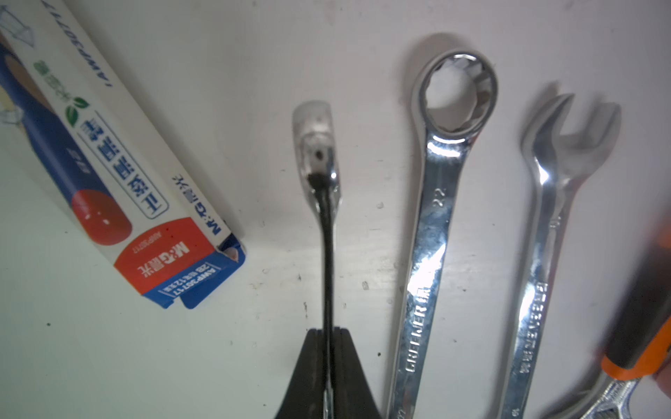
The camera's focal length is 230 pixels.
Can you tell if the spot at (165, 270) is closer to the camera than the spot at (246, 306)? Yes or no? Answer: yes
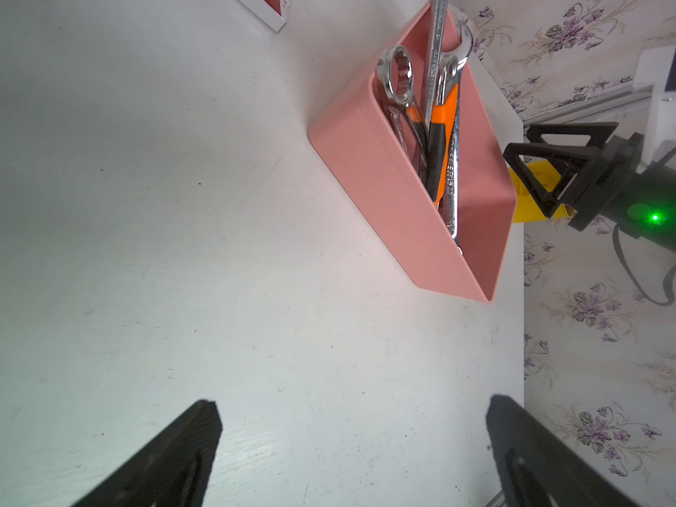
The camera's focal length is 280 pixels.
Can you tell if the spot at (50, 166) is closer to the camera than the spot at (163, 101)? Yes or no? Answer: yes
